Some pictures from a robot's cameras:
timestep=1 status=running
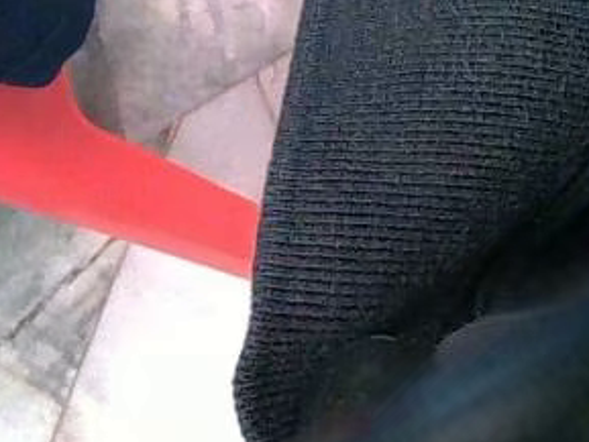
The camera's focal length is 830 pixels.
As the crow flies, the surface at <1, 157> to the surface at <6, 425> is 528 mm.
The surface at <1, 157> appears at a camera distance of 415 mm.
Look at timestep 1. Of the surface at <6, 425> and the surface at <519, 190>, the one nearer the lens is the surface at <519, 190>.
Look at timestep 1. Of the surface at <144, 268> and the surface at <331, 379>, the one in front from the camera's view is the surface at <331, 379>.
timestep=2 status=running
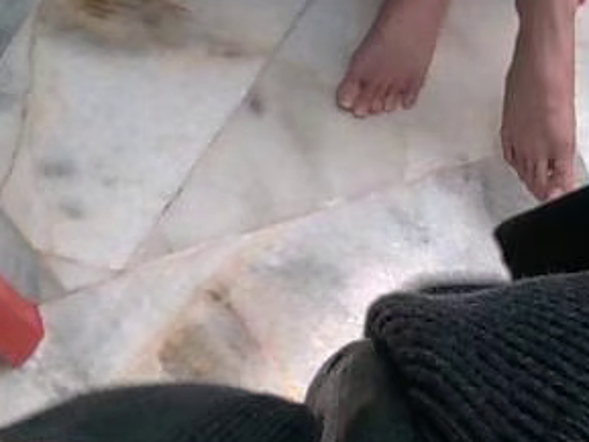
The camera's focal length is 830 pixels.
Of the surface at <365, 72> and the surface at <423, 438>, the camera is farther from the surface at <365, 72>.
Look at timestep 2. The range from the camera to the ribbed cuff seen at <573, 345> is 67 mm.
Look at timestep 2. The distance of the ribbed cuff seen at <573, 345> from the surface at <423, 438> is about 15 mm.
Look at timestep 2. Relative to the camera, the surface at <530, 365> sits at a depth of 66 mm.
